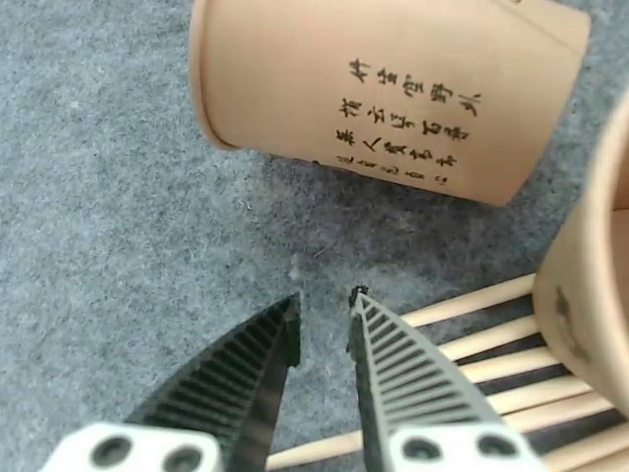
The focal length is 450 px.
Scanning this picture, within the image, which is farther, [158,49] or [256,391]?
[158,49]

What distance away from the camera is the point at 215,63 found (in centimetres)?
11.0

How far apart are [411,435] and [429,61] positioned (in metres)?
0.08

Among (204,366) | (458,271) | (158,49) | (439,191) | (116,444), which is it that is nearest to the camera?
(116,444)

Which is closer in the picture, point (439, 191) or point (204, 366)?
point (204, 366)

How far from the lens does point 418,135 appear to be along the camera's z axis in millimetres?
108

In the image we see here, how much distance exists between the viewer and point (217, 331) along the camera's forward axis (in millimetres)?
165

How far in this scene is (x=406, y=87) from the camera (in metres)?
0.10

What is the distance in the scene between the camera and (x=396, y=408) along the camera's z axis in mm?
81

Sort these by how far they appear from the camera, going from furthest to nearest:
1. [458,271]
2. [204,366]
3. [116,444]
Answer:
[458,271], [204,366], [116,444]

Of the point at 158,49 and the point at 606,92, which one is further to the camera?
the point at 158,49

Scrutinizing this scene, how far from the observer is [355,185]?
6.31 inches

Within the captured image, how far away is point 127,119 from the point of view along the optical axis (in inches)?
7.62

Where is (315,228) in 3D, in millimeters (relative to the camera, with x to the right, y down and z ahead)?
(1, -3, 162)

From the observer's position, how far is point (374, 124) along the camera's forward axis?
0.360ft

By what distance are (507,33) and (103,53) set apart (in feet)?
0.58

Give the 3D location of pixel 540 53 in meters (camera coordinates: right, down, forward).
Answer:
(0.049, -0.040, 0.097)

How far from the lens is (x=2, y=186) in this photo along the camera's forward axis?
0.677ft

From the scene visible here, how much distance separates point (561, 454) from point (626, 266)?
0.189ft

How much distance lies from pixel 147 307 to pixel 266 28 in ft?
0.38

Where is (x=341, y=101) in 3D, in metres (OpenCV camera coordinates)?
(0.007, -0.033, 0.108)

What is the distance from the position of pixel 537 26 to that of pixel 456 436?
8.7 centimetres

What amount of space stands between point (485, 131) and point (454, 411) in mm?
62
